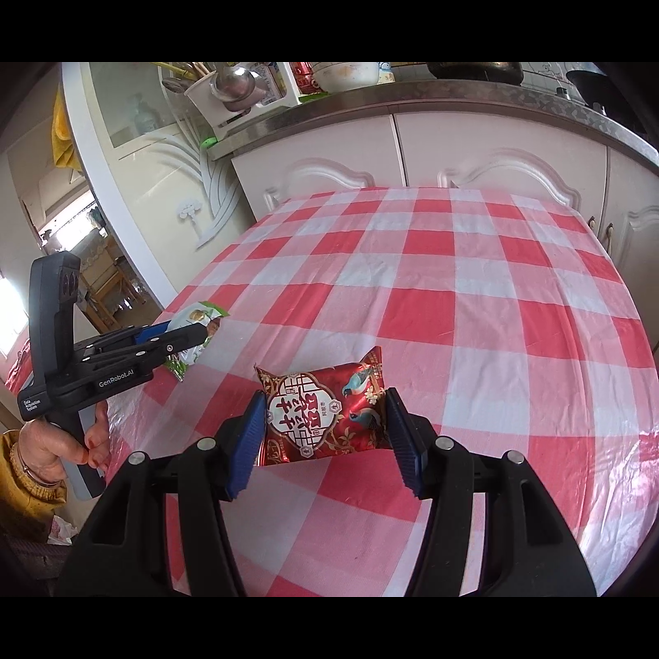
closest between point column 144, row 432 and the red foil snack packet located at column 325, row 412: The red foil snack packet located at column 325, row 412.
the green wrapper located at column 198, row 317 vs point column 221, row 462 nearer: Point column 221, row 462.
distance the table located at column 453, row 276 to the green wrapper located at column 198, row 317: 22.5 cm.
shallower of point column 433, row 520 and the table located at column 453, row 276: Point column 433, row 520.
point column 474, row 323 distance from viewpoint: 16.1 cm.
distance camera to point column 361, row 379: 11.2 cm.
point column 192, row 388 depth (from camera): 19.8 cm.
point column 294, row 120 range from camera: 34.9 cm.
